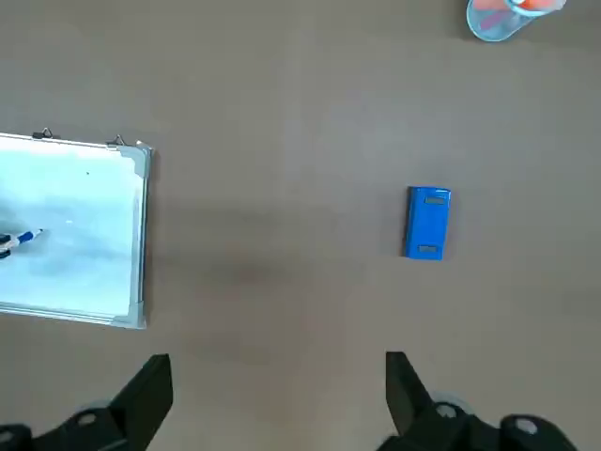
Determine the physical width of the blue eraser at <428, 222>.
About 0.061 m
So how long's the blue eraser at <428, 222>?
About 0.111 m
